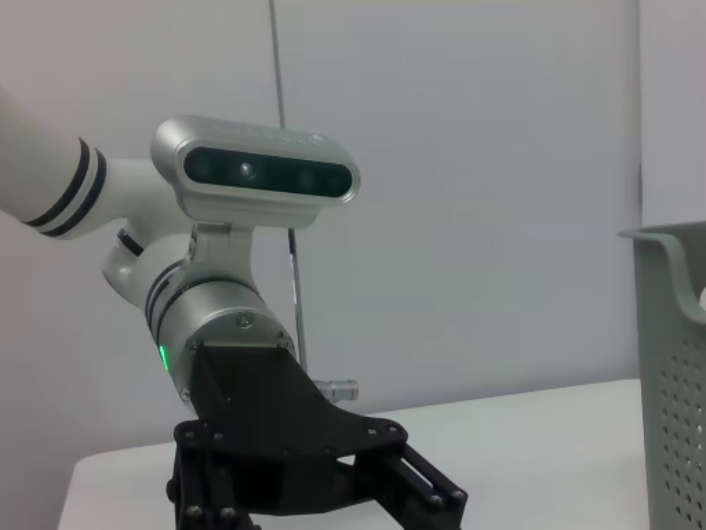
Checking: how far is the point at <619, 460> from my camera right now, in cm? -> 66.7 cm
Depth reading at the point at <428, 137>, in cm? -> 84.8 cm
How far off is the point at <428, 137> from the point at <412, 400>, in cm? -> 27.4 cm
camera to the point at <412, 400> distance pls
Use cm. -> 87.7 cm
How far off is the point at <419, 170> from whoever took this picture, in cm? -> 85.1 cm
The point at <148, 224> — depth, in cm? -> 52.1 cm
